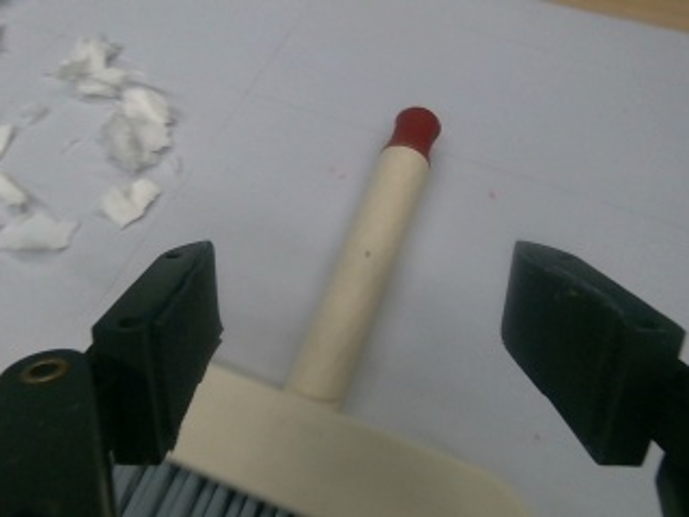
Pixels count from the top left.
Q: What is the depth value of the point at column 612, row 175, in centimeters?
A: about 23.5 centimeters
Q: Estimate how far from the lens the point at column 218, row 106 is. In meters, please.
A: about 0.240 meters
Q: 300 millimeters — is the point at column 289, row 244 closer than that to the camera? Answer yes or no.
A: yes
